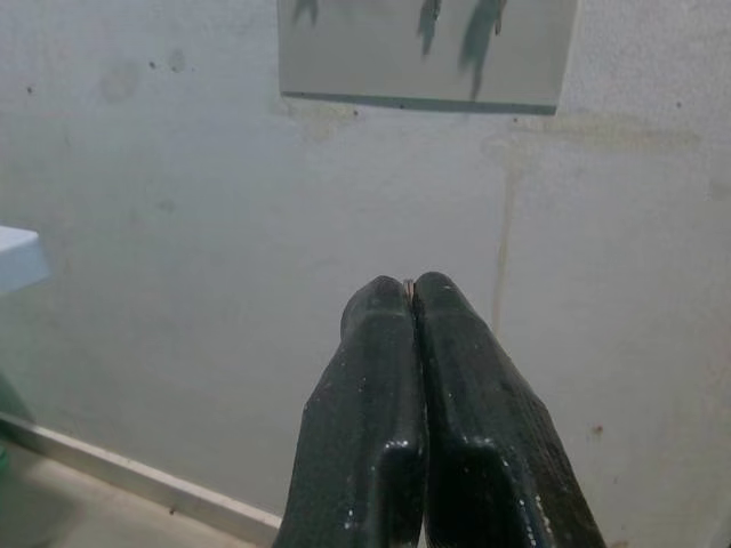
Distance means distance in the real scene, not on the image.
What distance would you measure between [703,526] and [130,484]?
3.513 ft

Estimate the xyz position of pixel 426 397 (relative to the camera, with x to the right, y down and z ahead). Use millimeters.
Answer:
(9, 19, 67)

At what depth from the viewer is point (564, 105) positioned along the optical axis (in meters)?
0.43

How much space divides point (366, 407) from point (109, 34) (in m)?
0.70

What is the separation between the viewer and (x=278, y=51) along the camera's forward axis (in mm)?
513

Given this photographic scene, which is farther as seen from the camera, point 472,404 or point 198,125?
point 198,125

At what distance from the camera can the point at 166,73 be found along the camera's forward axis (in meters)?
0.58

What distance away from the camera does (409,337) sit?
7.4 cm

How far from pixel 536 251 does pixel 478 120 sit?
0.497ft

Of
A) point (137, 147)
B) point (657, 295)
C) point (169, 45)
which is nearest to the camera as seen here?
point (657, 295)

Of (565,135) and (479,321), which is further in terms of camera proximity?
(565,135)

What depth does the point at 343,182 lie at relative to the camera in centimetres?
55.2

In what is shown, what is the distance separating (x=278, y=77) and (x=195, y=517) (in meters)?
0.93

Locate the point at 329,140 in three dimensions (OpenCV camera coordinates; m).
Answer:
(-0.042, -0.148, 0.536)

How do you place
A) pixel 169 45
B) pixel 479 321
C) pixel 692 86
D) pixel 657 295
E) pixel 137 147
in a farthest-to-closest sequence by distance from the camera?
pixel 137 147 → pixel 169 45 → pixel 657 295 → pixel 692 86 → pixel 479 321

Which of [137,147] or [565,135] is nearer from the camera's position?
[565,135]

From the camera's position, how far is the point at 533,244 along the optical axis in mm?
494

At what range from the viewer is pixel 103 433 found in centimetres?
102.7

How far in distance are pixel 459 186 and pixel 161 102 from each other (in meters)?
0.41

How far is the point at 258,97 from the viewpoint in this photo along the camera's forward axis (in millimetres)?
547

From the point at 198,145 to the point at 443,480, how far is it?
62.6 cm

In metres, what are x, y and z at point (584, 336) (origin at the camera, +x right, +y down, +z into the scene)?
(0.242, 0.075, 0.513)

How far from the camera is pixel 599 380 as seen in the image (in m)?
0.53
